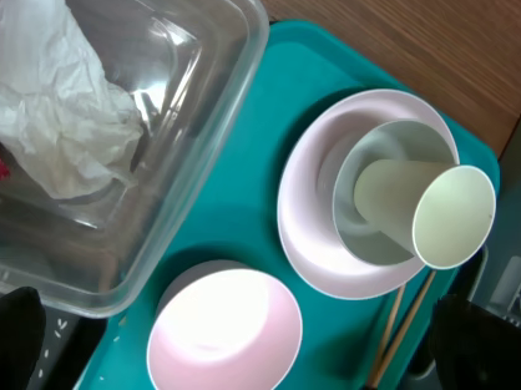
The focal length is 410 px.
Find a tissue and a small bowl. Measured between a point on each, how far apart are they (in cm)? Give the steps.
Tissue: at (31, 91), depth ≈ 24.0 cm
Small bowl: at (226, 335), depth ≈ 34.0 cm
Difference across the image ≈ 21.8 cm
Depth difference = 34.0 - 24.0 = 10.0 cm
Total distance = √(difference across the image² + depth difference²) = √(21.8² + 10.0²) = 24.0 cm
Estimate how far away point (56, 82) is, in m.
0.25
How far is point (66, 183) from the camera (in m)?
0.25
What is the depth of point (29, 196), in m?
0.28
